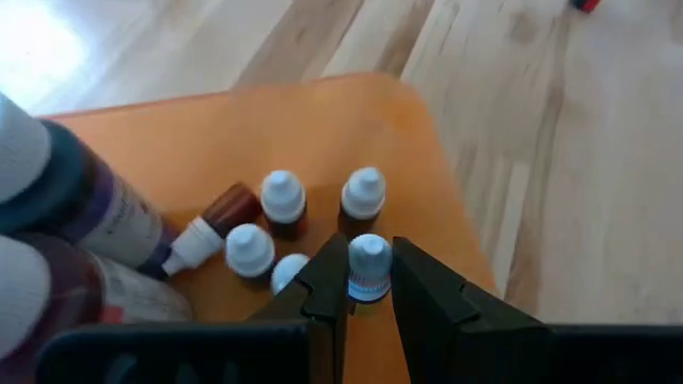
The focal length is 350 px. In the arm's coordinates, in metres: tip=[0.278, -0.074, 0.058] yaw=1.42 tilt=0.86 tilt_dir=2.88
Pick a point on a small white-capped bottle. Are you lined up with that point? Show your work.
Small white-capped bottle: at (250, 245)
Going straight down, the gripper lands at: (375, 254)
Offset right in the picture: about -0.040 m
Offset up in the picture: about 0.004 m
Picture right, in the arm's axes = (cos(yaw), sin(yaw)) = (cos(1.42), sin(1.42)) = (0.150, 0.989)
Picture up, in the arm's axes = (-sin(yaw), cos(yaw)) = (-0.989, 0.150)
Move = offset right * picture right + offset up * picture up = -0.040 * (0.150, 0.989) + 0.004 * (-0.989, 0.150) = (-0.010, -0.039) m
Target = tip + move = (0.278, -0.074) + (-0.010, -0.039) = (0.268, -0.113) m
Length of the move = sqrt((-0.010)^2 + (-0.039)^2) = 0.040 m
Lined up (within 0.02 m)? 0.040 >= 0.02, so no
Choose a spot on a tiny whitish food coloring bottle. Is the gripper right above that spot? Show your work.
Tiny whitish food coloring bottle: at (283, 192)
Going straight down, the gripper lands at: (375, 254)
Offset right in the picture: about -0.031 m
Offset up in the picture: about 0.026 m
Picture right, in the arm's axes = (cos(yaw), sin(yaw)) = (cos(1.42), sin(1.42)) = (0.150, 0.989)
Picture up, in the arm's axes = (-sin(yaw), cos(yaw)) = (-0.989, 0.150)
Move = offset right * picture right + offset up * picture up = -0.031 * (0.150, 0.989) + 0.026 * (-0.989, 0.150) = (-0.030, -0.027) m
Target = tip + move = (0.278, -0.074) + (-0.030, -0.027) = (0.248, -0.101) m
Length of the move = sqrt((-0.030)^2 + (-0.027)^2) = 0.040 m
Lined up (within 0.02 m)? 0.040 >= 0.02, so no
